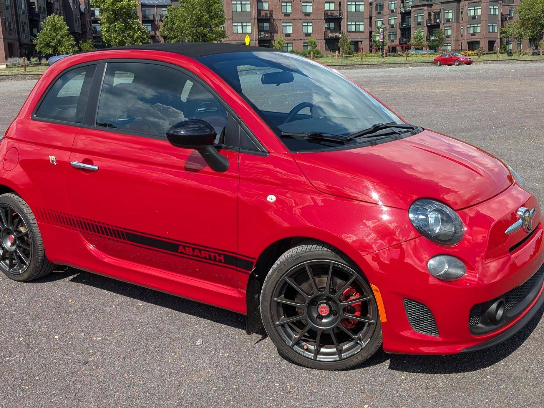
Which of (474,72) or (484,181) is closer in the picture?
(484,181)

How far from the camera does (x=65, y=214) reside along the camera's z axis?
13.6 feet

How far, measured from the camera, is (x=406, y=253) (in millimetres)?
2875

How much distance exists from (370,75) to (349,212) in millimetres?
32331

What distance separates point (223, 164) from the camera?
3.38 metres

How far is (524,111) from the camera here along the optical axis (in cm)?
1472

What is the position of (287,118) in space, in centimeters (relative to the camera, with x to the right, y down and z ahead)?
(9, -52, 362)

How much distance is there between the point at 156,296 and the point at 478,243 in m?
2.44

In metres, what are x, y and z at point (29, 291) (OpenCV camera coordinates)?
(-1.86, 0.67, 4.53)

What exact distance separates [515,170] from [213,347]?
234 inches

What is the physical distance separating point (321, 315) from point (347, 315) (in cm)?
15

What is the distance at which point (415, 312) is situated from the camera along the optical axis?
2.95 metres

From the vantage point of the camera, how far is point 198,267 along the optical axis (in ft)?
11.8

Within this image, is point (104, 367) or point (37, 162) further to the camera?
point (37, 162)

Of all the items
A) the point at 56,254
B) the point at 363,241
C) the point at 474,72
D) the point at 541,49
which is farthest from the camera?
the point at 541,49

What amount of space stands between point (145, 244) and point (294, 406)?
4.78 ft

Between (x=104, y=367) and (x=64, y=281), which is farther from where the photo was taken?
(x=64, y=281)

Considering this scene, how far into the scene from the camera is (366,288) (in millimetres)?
3062

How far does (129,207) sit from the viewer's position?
3779 millimetres

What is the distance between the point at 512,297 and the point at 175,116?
7.27 ft

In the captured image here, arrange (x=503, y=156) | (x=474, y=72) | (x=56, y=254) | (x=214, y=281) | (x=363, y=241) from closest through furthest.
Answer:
1. (x=363, y=241)
2. (x=214, y=281)
3. (x=56, y=254)
4. (x=503, y=156)
5. (x=474, y=72)

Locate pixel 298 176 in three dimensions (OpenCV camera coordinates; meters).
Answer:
(0.14, -0.15, 3.18)

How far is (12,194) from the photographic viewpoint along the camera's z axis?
4.49 meters
